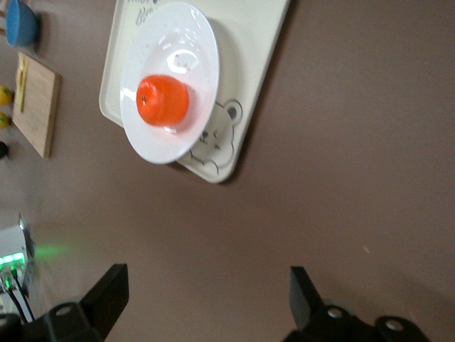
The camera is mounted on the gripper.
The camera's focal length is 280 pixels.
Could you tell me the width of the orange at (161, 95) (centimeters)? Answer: approx. 7.3 cm
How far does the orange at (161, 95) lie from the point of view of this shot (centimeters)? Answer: approx. 37.1 cm
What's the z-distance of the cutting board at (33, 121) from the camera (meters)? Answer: approx. 0.826 m
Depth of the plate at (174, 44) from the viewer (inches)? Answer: approx. 16.3 in
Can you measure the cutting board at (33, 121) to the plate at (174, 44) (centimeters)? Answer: approx. 65.7 cm
